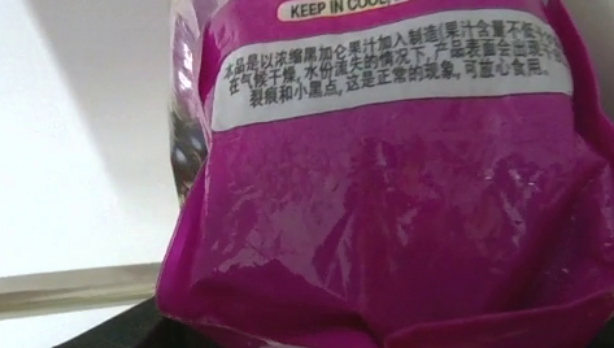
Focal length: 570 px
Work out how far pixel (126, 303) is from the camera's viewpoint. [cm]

Looks like 36.0 cm.

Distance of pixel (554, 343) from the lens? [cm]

Estimated at 7.0 cm.

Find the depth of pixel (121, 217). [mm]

Close to 503 mm.

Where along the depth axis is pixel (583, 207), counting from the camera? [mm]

73 mm or so.

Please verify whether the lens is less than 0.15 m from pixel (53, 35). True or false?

False

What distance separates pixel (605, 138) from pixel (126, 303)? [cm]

approx 33.4 cm

